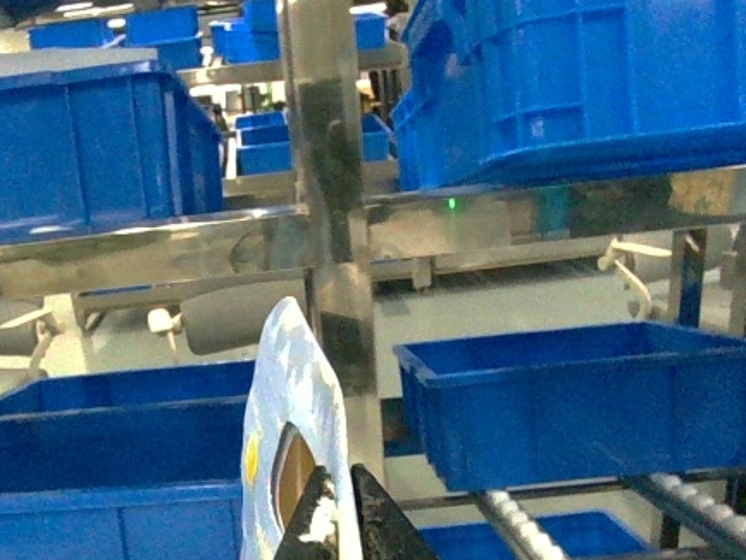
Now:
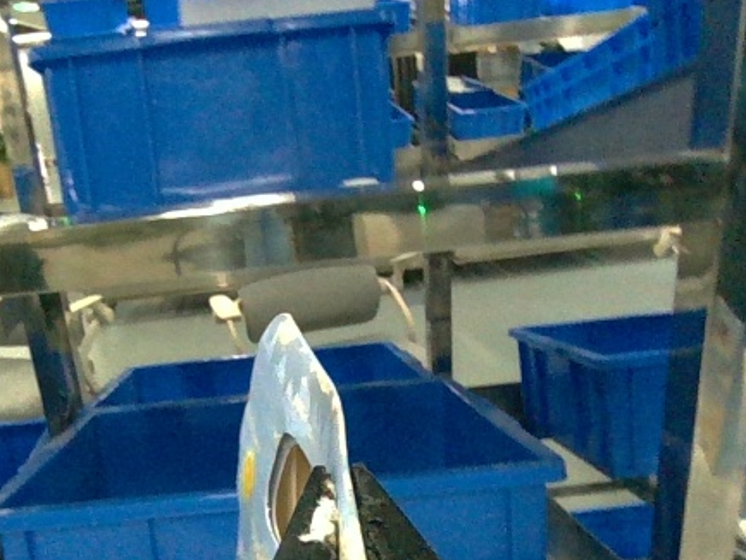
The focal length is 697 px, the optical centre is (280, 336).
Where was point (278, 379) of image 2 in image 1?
moved
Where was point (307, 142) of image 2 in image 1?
[95, 181]
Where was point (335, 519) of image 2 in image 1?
on the gripper
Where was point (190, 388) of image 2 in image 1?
[87, 399]
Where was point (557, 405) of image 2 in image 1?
[418, 421]
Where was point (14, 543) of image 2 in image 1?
out of view
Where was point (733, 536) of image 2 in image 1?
hidden
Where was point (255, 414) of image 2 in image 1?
moved
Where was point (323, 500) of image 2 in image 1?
on the gripper
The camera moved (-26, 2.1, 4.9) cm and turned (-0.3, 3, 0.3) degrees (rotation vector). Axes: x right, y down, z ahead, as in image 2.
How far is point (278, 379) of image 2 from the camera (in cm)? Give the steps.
Match in image 1: it moved, so can't triangulate
Estimated depth ~ 15.3 cm
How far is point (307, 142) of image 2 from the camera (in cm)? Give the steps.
Match in image 1: (95, 181)
Lens distortion: small
Corrected for the turn = (95, 181) rotated by (0.3, -3, -0.3) degrees = (54, 176)
Shift in x = 54 - 307 = -253 px
Pixels from centre = 54 - 280 = -226 px
Depth = (focal length * move right - pixels from centre * move ahead) / shift = (697 * (-26) - (-226) * 4.9) / (-253) = (-18122 - (-1107.4)) / (-253) = -17014.6 / (-253) = 67.3 cm
